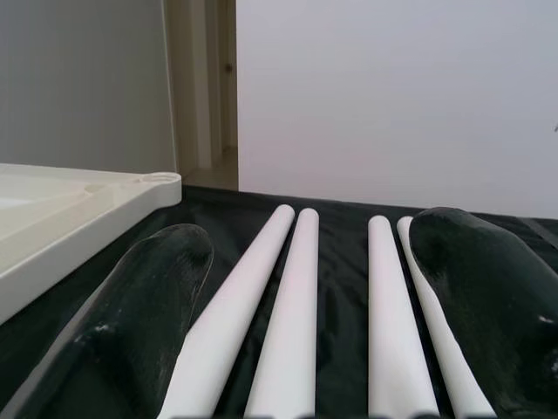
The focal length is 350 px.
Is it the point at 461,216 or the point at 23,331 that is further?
the point at 23,331

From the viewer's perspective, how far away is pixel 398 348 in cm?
20.3

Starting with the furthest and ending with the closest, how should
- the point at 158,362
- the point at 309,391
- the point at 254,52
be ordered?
the point at 254,52 > the point at 309,391 > the point at 158,362

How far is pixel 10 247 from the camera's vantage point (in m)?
0.285

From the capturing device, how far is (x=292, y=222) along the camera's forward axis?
0.396 m

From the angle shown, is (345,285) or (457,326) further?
(345,285)

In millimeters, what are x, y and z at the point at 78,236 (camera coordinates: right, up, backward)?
(-178, -30, -309)

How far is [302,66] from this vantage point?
20.09 inches

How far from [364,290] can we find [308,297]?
0.223 feet

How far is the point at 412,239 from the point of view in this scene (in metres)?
0.099

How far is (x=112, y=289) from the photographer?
63 mm

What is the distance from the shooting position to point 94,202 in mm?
378

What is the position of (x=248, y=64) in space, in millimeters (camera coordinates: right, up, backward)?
(-49, 208, -528)

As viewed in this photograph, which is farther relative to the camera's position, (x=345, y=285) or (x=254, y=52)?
(x=254, y=52)

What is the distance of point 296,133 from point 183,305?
48.6cm

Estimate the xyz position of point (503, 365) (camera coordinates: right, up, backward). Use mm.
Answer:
(41, -30, -65)

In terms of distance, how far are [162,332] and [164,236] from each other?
0.077 feet

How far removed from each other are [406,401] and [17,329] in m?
0.246

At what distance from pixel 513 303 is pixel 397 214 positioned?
418 mm

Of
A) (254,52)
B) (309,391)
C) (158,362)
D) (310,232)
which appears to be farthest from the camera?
(254,52)

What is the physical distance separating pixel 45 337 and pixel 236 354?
0.129 metres

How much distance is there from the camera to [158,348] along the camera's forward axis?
0.214 feet

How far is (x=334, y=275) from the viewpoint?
317 mm
